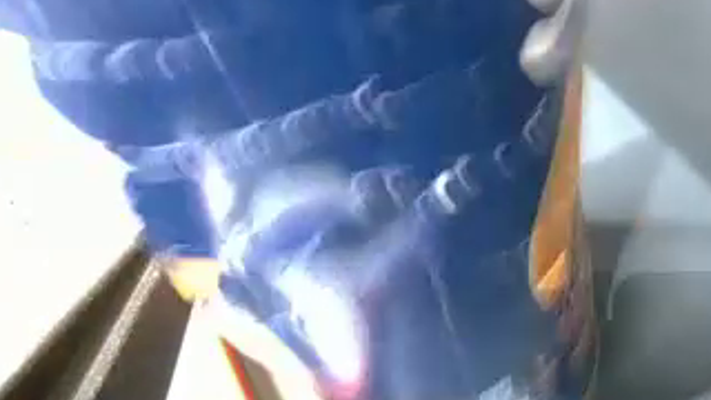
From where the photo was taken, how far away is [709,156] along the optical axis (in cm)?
19.9

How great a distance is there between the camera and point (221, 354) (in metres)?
0.200

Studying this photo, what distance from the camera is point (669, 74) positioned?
219 millimetres

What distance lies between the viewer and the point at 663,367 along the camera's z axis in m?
0.168

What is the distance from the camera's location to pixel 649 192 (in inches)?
7.79

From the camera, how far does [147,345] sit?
0.100 metres

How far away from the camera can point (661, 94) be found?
21.6 cm

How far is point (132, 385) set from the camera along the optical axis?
9.6 centimetres

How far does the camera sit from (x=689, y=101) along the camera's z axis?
21.2 centimetres
